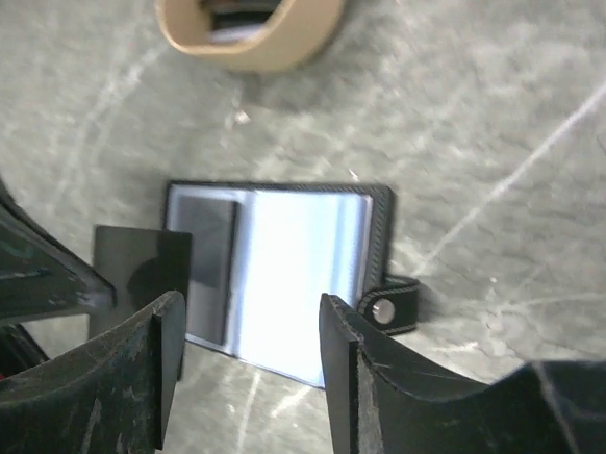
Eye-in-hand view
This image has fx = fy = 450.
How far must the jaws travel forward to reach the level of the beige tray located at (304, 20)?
0.137 metres

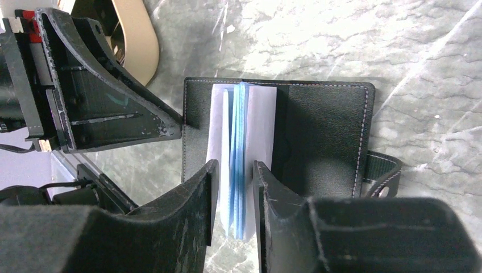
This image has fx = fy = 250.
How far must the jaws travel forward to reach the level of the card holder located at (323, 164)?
0.011 metres

